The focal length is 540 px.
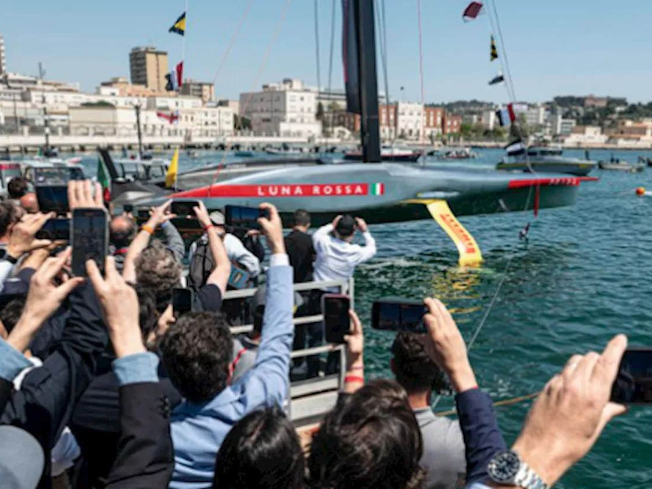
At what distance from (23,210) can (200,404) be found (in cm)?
347

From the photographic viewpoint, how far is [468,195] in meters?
14.3

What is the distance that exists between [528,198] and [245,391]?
14661 millimetres

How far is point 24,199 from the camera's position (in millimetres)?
6846

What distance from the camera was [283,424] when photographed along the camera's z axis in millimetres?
1533

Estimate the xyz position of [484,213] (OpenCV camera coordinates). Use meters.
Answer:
(4.36, -0.85, 14.74)

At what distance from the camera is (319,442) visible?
1573 mm

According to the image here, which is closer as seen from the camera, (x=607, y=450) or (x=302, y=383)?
(x=302, y=383)

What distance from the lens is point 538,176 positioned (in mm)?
15494

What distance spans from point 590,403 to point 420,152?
5591 centimetres

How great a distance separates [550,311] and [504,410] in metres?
4.32

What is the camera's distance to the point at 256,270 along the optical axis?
5.35 m

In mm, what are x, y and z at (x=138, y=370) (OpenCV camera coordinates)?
(-638, 428, 1818)

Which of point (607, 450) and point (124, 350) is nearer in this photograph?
point (124, 350)

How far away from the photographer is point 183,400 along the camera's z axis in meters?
2.33

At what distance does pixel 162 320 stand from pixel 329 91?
49.2ft

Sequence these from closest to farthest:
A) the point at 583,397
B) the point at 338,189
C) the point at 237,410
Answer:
the point at 583,397 < the point at 237,410 < the point at 338,189

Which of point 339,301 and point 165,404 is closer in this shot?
point 165,404

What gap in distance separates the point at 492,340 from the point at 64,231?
6.75 m

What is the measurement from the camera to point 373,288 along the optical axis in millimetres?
11640

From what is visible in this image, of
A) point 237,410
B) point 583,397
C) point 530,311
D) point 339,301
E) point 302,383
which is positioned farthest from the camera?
point 530,311

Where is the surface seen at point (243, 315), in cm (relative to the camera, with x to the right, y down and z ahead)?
(-80, 68, 516)

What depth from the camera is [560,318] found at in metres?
9.61
